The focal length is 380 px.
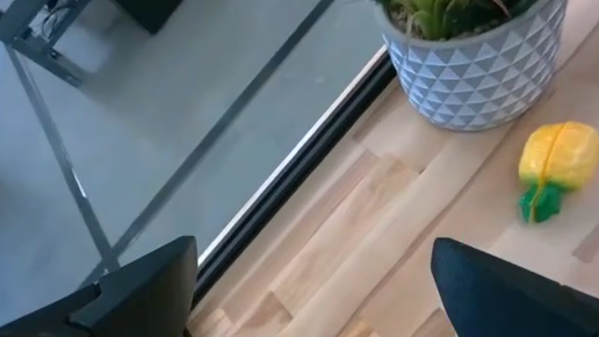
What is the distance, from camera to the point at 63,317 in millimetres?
58

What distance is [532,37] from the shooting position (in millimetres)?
267

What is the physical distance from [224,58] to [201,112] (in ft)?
1.071

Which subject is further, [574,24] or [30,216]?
[30,216]

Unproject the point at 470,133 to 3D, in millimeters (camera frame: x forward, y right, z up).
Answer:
(364, 162, 33)

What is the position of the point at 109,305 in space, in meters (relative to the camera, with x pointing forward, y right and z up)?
(0.063, -0.033, -0.024)

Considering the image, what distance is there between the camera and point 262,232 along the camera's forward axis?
16.48 inches

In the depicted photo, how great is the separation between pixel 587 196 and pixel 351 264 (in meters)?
0.198

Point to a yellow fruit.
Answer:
[560, 159]

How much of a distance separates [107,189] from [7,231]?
929mm

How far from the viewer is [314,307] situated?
0.358 metres

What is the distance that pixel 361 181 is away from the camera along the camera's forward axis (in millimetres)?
392

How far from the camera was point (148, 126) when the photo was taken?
2.071m

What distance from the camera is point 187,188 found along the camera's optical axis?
5.634 feet

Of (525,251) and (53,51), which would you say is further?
(53,51)

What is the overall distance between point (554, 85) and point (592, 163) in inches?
3.88

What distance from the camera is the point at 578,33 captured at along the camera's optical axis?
1.180 feet

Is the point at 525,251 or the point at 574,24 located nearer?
the point at 525,251
